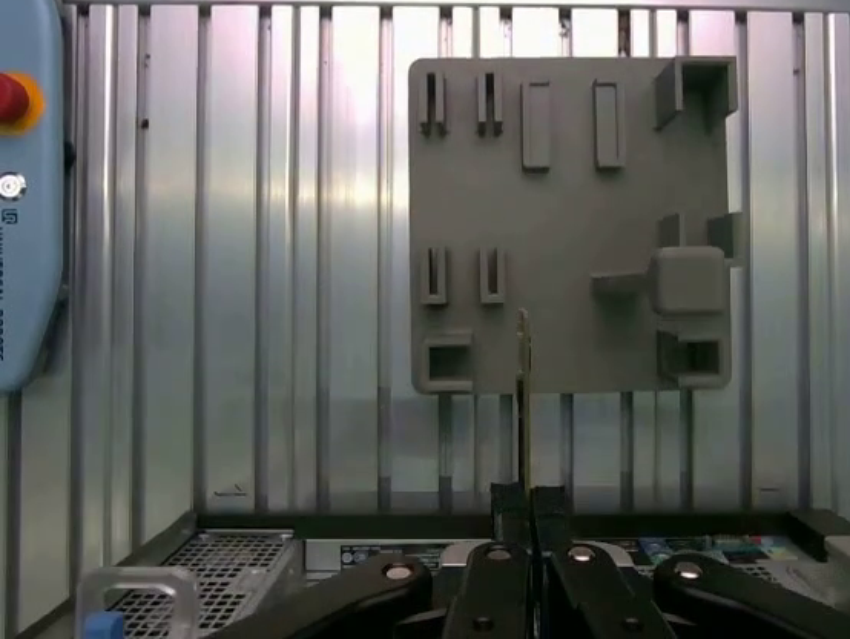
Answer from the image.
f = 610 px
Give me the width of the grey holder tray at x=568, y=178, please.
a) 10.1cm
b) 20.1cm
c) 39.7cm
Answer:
b
